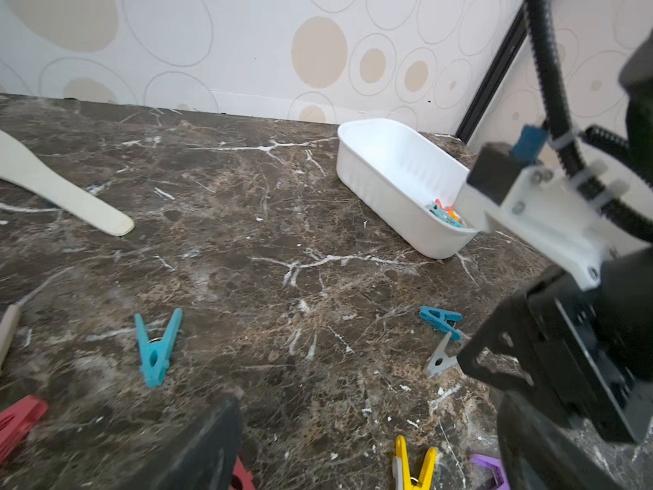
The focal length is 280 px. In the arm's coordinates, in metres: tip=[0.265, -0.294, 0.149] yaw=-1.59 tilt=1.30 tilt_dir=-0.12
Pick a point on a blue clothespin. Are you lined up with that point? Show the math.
Blue clothespin: at (154, 350)
Spot straight below the gripper: (299, 487)
Offset right in the image ≈ -0.118 m
Offset up in the image ≈ 0.067 m
Image right, in the arm's axes = (cos(yaw), sin(yaw)) = (cos(-1.59), sin(-1.59)) = (-0.019, -1.000)
Image up, in the arm's axes = (-sin(yaw), cos(yaw)) = (1.000, -0.019)
Move = offset right * image right + offset up * image up = -0.118 * (-0.019, -1.000) + 0.067 * (1.000, -0.019) = (0.069, 0.117) m
Goal = tip + move = (0.265, -0.294) + (0.069, 0.117) = (0.334, -0.177) m
Length of the move = sqrt(0.069^2 + 0.117^2) = 0.136 m
Lined up (within 0.02 m)? 0.136 >= 0.02, so no
